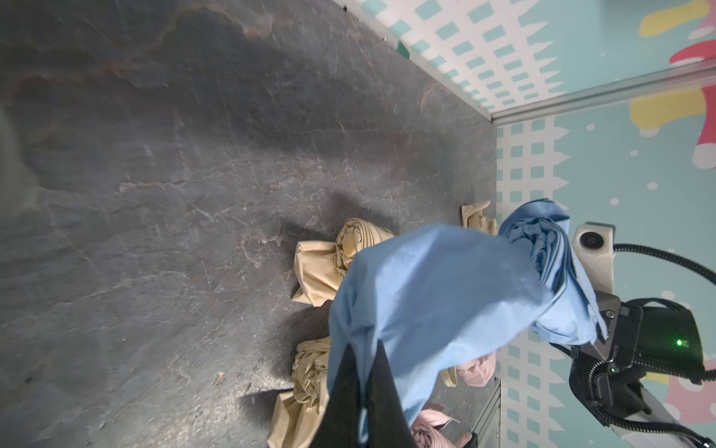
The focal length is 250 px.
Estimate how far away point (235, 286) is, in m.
0.20
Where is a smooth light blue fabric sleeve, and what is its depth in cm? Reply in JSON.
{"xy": [535, 227], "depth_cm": 20.0}
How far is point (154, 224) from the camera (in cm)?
16.2
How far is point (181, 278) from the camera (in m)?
0.17
